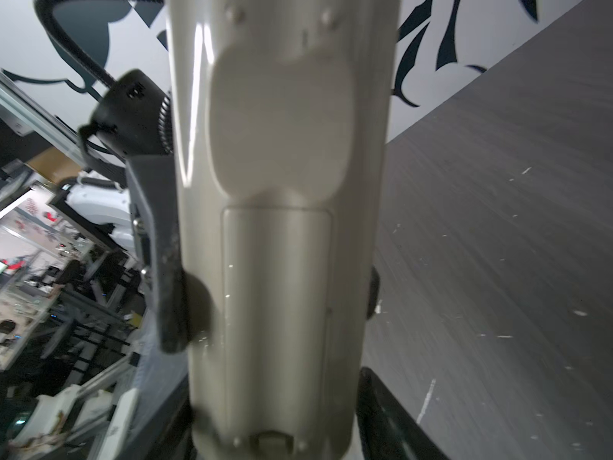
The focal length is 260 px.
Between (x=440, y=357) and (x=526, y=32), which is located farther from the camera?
(x=526, y=32)

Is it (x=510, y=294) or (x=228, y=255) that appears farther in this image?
(x=510, y=294)

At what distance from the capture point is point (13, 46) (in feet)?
1.395

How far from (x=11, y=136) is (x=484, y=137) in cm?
93.5

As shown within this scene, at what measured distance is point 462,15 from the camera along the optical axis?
20.86 inches

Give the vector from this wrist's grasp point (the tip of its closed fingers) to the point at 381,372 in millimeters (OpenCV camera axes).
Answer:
(94, 101, 209)

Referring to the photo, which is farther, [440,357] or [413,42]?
[413,42]

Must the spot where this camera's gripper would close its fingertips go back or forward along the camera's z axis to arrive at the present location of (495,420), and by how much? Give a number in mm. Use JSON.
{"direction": "forward", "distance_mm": 139}

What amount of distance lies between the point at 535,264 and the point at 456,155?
0.208m

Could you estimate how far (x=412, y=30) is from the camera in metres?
0.531

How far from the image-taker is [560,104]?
38.6cm

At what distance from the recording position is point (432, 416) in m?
0.255

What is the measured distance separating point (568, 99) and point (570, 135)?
7.0cm

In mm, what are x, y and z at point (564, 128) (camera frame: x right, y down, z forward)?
(321, -120, 362)

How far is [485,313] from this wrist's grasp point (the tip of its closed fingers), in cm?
27.1

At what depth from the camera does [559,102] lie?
15.38 inches

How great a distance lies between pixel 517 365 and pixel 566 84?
1.249 ft

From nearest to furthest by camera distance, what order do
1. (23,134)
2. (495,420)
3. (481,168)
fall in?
1. (495,420)
2. (481,168)
3. (23,134)

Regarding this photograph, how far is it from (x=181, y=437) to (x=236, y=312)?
0.043 meters

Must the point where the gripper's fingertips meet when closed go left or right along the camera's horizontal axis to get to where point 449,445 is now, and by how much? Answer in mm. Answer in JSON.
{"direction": "right", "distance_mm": 134}

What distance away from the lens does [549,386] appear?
229mm

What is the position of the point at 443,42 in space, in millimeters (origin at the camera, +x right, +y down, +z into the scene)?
(270, -351, 550)

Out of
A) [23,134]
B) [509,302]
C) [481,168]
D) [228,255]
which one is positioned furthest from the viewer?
[23,134]

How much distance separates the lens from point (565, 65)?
0.423 meters

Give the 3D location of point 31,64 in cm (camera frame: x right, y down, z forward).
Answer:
(-52.8, -29.9, 44.4)

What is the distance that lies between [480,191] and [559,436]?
0.254 metres

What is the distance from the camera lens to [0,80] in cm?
44.6
